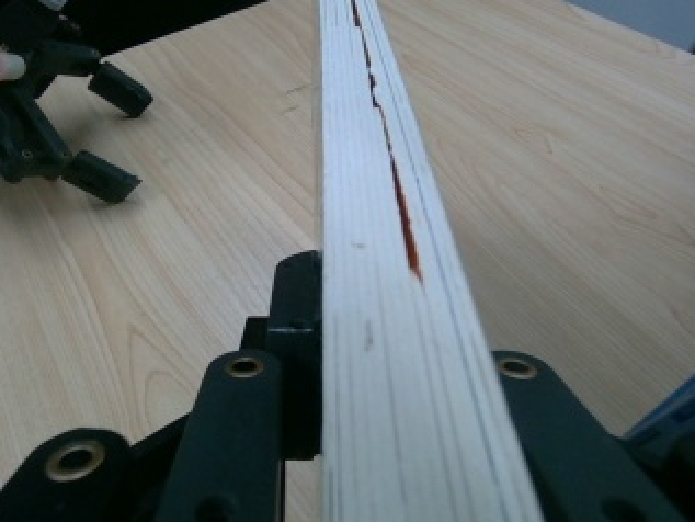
estimated depth of point (658, 251): 27.8 centimeters
more distant: point (667, 205) or point (308, 481): Point (667, 205)
point (487, 303) distance from lens: 25.5 centimeters
